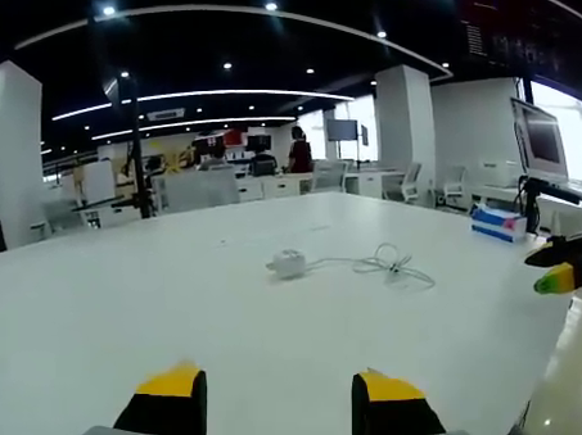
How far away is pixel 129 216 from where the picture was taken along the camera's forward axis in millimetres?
2086

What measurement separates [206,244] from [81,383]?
1.534 ft

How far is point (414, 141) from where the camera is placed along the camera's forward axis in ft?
13.720

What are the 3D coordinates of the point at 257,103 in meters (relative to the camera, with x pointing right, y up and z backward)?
(-0.746, 2.718, -5.985)

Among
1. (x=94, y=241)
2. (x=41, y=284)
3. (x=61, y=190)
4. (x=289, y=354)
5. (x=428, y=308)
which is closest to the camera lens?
(x=289, y=354)

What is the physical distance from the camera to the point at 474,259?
420 mm

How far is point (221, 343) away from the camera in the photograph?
0.256 m

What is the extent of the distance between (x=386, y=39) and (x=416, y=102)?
4.591ft

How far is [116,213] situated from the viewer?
204.2 centimetres

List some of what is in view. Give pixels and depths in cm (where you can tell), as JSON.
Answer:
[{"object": "coiled white cable", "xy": [391, 266]}, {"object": "big white table", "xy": [102, 324], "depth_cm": 27.9}, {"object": "small white charger adapter", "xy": [287, 264], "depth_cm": 40.4}]

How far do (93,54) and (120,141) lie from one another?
2.828m

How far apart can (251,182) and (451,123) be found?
4.454m

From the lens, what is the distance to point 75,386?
16.1 centimetres

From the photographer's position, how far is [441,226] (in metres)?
0.654

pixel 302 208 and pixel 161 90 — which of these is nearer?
pixel 302 208

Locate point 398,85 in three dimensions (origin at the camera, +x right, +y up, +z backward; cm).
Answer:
(189.1, 232.0, -405.0)

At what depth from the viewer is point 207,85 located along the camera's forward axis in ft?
15.813

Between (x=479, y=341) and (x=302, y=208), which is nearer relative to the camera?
(x=479, y=341)
